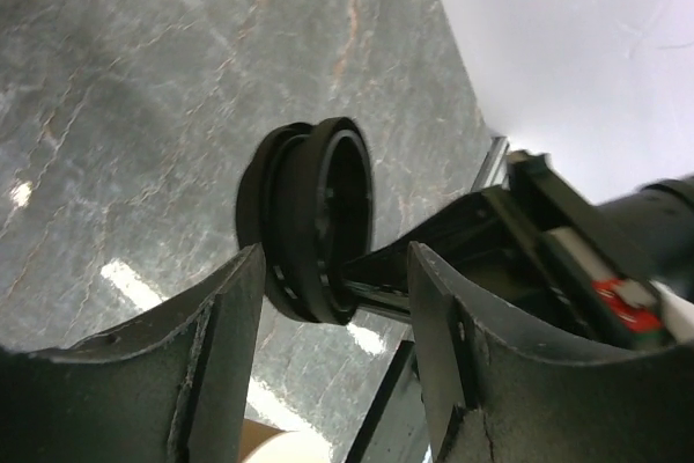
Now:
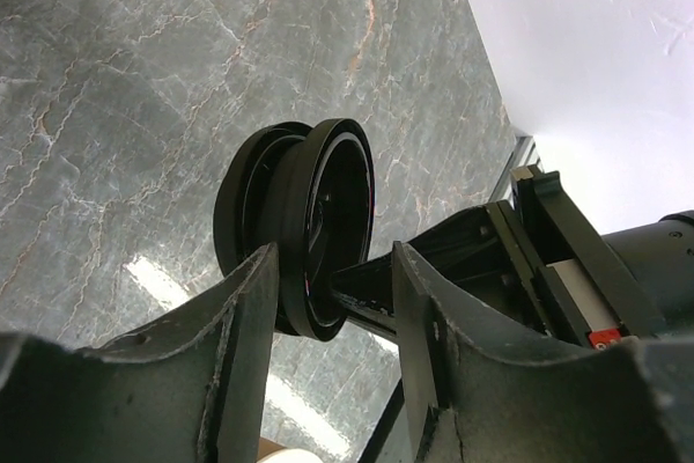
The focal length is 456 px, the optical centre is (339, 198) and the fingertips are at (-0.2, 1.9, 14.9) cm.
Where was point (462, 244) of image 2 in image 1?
[462, 228]
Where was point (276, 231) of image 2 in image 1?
[288, 225]
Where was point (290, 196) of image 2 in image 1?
[299, 191]
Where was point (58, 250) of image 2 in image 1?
[65, 249]
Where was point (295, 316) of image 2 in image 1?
[315, 302]
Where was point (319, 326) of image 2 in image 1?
[338, 312]
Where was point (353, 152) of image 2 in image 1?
[351, 148]
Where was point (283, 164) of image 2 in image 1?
[290, 162]
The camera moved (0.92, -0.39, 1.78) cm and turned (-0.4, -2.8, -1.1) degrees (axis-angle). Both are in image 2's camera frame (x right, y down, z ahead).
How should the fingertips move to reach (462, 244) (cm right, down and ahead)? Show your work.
Same point in image 1: (462, 228)
Lens distortion: too large to triangulate
Depth ≈ 19.5 cm
Right of the camera = (x − centre x) × depth / focal length = (462 − 339) × 19.5 / 456 = 5.3 cm
Down from the camera = (y − centre y) × depth / focal length = (244 − 198) × 19.5 / 456 = 2.0 cm
Offset = (right, down, depth) − fingertips = (5.3, 2.0, 19.5) − (-0.2, 1.9, 14.9) = (5.5, 0.1, 4.6) cm
Between the fingers? no
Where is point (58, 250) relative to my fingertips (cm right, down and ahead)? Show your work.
Same point in image 1: (65, 249)
Lens distortion: small
With the camera's turn undone = (65, 249) rotated by (0.4, 2.8, 1.1) degrees = (94, 240)
Parallax in x = 94 − 58 = 36 px
Pixels from centre = 94 − 339 = -245 px
Depth = (focal length × move right − pixels from centre × move ahead) / parallax = (456 × 0.92 − (-245) × 1.78) / 36 = (419.52 − (-436.1)) / 36 = 855.62 / 36 = 23.8 cm
Right of the camera ≈ -14.9 cm
Down from the camera ≈ 2.8 cm
Offset = (right, down, depth) − fingertips = (-14.9, 2.8, 23.8) − (-0.2, 1.9, 14.9) = (-14.7, 0.9, 8.9) cm
Between the fingers? no
